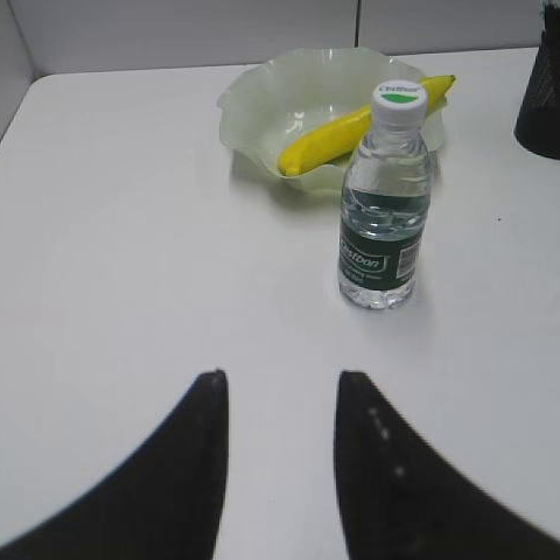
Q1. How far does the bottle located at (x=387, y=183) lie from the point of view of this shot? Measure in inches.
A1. About 13.8 in.

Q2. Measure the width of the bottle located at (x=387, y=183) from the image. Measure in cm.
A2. About 5.5 cm.

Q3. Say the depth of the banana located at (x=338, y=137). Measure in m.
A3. About 0.538 m.

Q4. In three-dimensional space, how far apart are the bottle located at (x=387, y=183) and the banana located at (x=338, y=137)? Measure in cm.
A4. About 19.8 cm.

